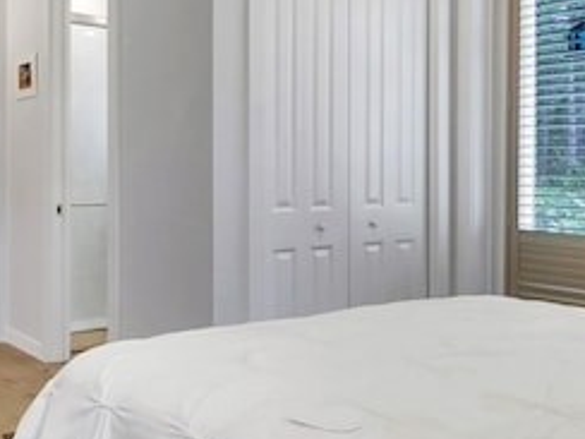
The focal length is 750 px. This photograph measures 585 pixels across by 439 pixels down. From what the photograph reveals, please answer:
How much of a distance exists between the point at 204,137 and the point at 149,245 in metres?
0.65

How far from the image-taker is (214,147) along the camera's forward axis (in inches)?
123

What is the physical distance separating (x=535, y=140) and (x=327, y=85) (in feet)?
4.07

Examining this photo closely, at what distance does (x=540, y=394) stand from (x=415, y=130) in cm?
283

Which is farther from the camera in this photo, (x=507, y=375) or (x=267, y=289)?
(x=267, y=289)

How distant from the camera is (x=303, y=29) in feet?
11.4

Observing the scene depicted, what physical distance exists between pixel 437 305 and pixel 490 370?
69 cm

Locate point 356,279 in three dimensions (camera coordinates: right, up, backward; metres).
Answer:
(0.29, -0.29, -3.81)

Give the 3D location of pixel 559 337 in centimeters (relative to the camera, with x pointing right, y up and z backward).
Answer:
(59, -26, -183)

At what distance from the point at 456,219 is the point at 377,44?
105cm

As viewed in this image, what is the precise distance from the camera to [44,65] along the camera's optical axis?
4.31m

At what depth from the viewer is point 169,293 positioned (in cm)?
340

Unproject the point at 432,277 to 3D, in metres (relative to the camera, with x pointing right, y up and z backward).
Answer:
(0.72, -0.30, -4.20)

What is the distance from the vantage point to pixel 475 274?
14.0 ft

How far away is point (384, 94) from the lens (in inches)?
154

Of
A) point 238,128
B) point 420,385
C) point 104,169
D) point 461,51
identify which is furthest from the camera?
point 104,169

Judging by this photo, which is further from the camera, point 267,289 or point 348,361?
point 267,289

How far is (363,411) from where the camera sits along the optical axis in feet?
4.01

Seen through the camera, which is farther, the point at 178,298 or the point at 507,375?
the point at 178,298

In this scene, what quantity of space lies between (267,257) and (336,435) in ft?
7.45

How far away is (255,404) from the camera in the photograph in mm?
1244

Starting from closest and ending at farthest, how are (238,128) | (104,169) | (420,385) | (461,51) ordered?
(420,385) < (238,128) < (461,51) < (104,169)

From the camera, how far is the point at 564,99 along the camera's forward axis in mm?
4018
